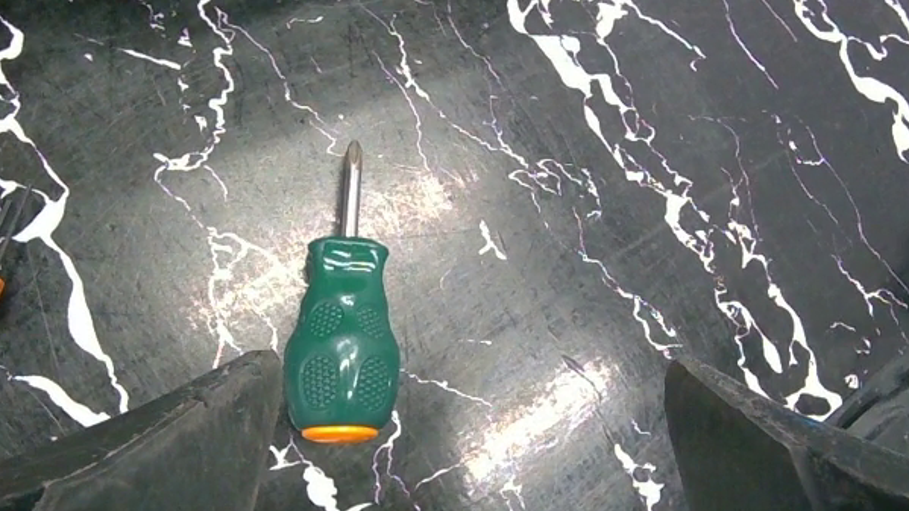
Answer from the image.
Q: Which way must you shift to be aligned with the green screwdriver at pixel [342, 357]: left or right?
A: Looks like left.
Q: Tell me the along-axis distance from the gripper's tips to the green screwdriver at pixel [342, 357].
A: 21 mm ahead.
